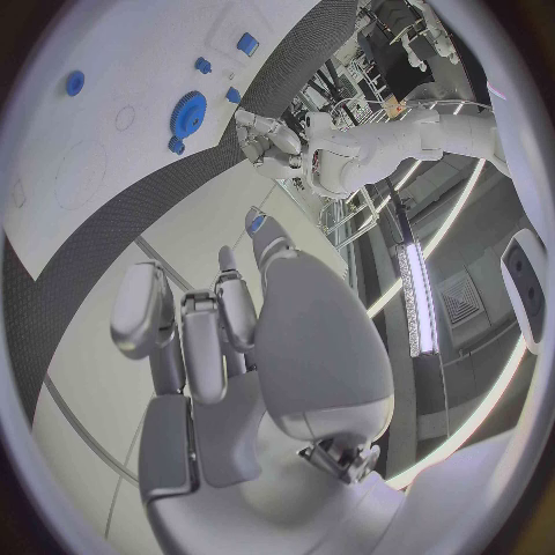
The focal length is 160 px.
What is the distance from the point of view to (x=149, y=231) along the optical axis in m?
0.624

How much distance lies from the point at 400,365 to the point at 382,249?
166.9cm

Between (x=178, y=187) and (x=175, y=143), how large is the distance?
173mm

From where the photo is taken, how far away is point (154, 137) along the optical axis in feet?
0.470

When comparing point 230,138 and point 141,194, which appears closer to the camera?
point 141,194

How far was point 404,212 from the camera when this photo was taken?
21.56 inches

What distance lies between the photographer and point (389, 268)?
216.3 centimetres

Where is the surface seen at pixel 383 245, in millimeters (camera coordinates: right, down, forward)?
(2051, -472, 2439)

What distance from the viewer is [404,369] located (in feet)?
4.724

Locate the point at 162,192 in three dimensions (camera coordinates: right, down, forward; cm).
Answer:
(-23.9, -14.9, 27.3)

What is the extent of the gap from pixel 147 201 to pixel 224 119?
21.5 cm

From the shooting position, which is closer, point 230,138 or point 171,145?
point 171,145

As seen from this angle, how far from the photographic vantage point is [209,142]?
0.295 m

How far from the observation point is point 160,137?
154 millimetres

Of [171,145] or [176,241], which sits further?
[176,241]

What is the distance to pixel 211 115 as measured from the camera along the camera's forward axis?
0.715 ft

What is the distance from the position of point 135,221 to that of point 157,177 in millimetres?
87

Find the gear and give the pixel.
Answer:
(190, 112)
